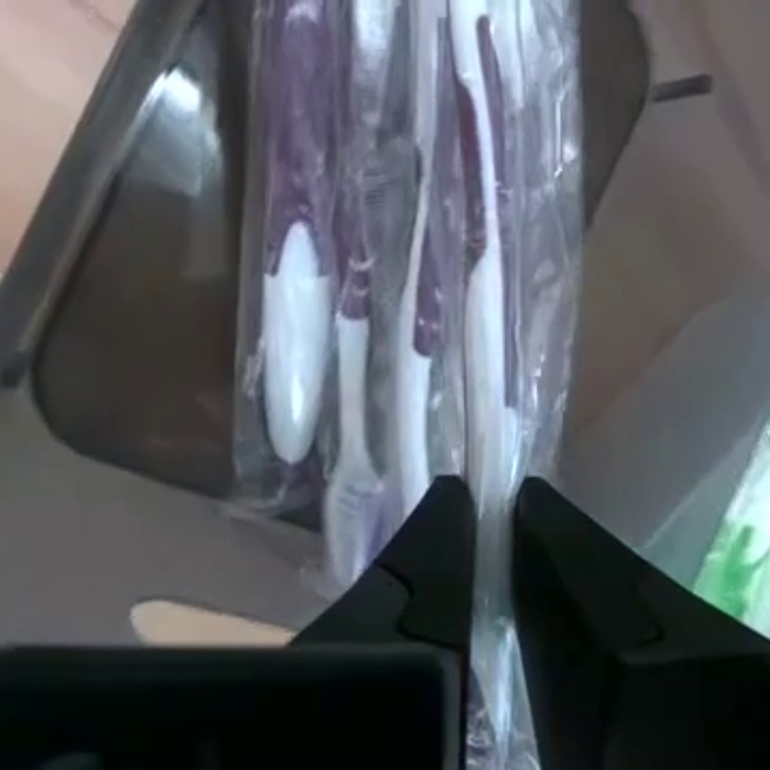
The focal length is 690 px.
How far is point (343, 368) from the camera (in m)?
0.150
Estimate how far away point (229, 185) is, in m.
0.165
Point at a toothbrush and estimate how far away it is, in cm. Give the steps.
Position in the image: (300, 39)
Endpoints: (268, 232), (324, 232)
Apparent size = 324 - 268 = 56 px
True size ~ 1.1 cm
Depth = focal length * true size / apparent size = 690 * 1.1 / 56 = 13.6 cm
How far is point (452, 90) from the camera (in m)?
0.115
